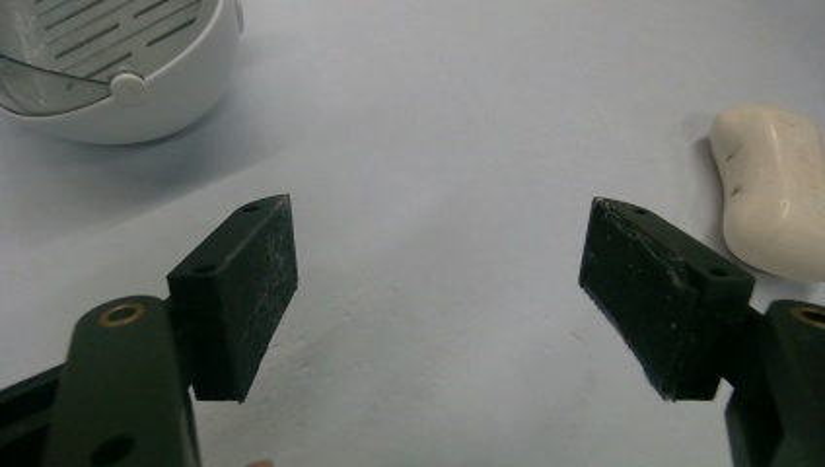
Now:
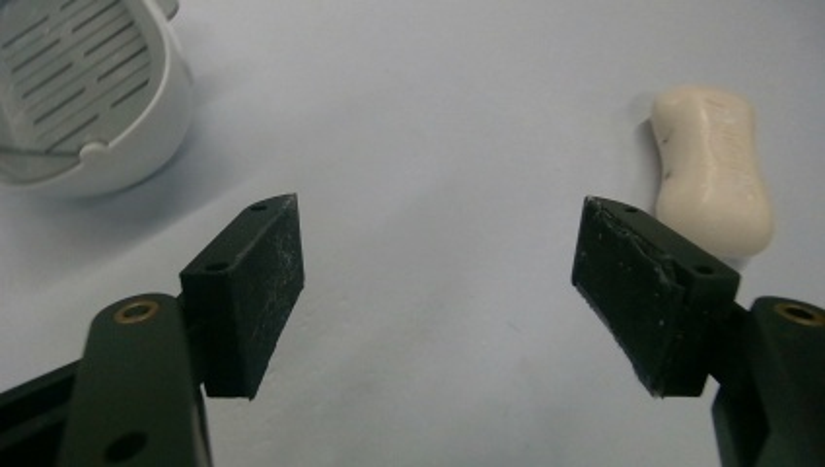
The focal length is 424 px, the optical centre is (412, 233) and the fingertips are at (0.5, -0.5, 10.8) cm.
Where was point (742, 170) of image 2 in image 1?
[819, 189]
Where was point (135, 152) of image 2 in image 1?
[172, 95]
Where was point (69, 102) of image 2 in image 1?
[98, 37]
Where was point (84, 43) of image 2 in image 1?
out of view
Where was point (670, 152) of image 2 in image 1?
[738, 167]
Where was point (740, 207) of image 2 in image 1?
[820, 226]
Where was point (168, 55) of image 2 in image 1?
out of view
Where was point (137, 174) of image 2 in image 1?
[166, 124]
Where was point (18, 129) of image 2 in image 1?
[33, 60]
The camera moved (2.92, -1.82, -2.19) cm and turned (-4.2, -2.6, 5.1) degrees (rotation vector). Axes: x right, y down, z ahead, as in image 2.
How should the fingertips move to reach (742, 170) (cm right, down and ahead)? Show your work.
Same point in image 1: (819, 189)
Lens distortion: small
Without the rotation = (819, 189) rotated by (4.2, 2.6, -5.1) degrees = (856, 115)
Disparity in x = 856 − 742 = 114 px
Pixels from centre = 856 − 412 = 444 px
Depth = (focal length × move right − pixels from centre × move ahead) ÷ disparity = (424 × 2.92 − 444 × (-2.19)) ÷ 114 = (1238.08 − (-972.36)) ÷ 114 = 2210.44 ÷ 114 = 19.4 cm
Right of the camera ≈ 15.3 cm
Down from the camera ≈ -3.0 cm
Offset = (right, down, depth) − fingertips = (15.3, -3.0, 19.4) − (0.5, -0.5, 10.8) = (14.8, -2.5, 8.6) cm
If I closed now, would that point be between the fingertips? no
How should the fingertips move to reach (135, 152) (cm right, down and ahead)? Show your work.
Same point in image 1: (172, 95)
Lens distortion: small
Without the rotation = (172, 95) rotated by (4.2, 2.6, -5.1) degrees = (179, 85)
Disparity in y = 85 − 152 = -67 px
Pixels from centre = 85 − 233 = -148 px
Depth = (focal length × move down − pixels from centre × move ahead) ÷ disparity = (424 × (-1.82) − (-148) × (-2.19)) ÷ (-67) = (-771.68 − 324.12) ÷ (-67) = -1095.8 ÷ (-67) = 16.4 cm
Right of the camera ≈ -10.9 cm
Down from the camera ≈ -3.2 cm
Offset = (right, down, depth) − fingertips = (-10.9, -3.2, 16.4) − (0.5, -0.5, 10.8) = (-11.4, -2.7, 5.6) cm
If I closed now, would that point be between the fingertips? no
